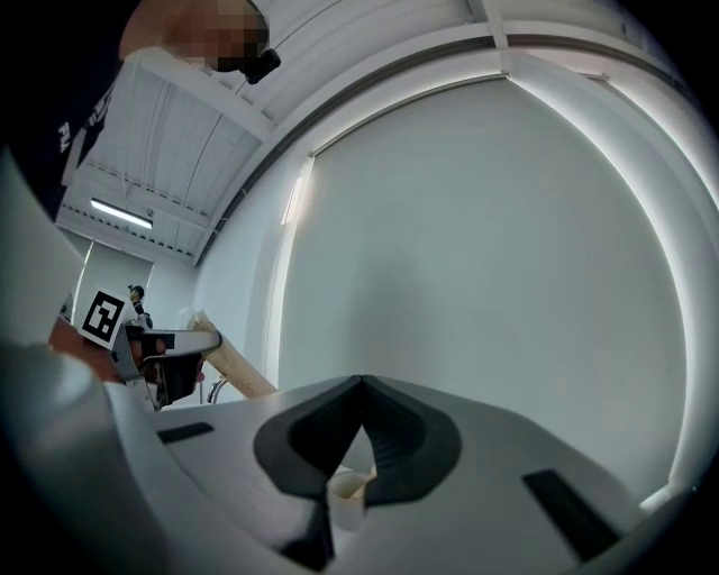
Of the two, point 378,301 and point 261,339, the farther is point 261,339.
distance from point 378,301 to point 261,339 is roughly 548mm
Along the camera's viewing axis, point 242,204 is 1516mm out.
Ranking point 492,355 and point 409,175 by depth, the farther comes out as point 409,175.
Point 483,243 and point 409,175 are 411mm apart.
The camera is separated from point 270,371 by 659mm.
